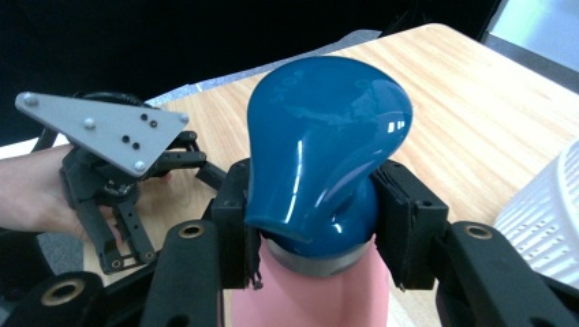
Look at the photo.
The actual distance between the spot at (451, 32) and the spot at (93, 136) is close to 56.0 centimeters.
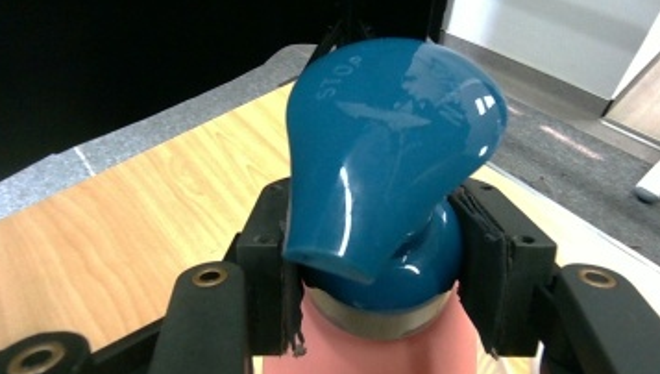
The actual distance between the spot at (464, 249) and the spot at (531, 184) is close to 125.8 centimeters.
